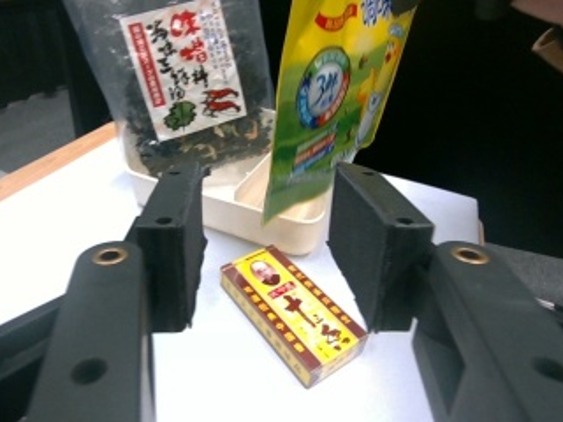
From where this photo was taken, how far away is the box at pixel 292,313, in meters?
0.301 meters
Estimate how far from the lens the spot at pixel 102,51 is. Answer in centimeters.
34.2 centimeters
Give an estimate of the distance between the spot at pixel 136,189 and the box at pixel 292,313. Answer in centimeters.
22.3 centimeters
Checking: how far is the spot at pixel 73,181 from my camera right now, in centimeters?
45.2 centimeters
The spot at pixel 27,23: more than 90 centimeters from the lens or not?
yes
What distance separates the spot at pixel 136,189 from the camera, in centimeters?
40.5 centimeters
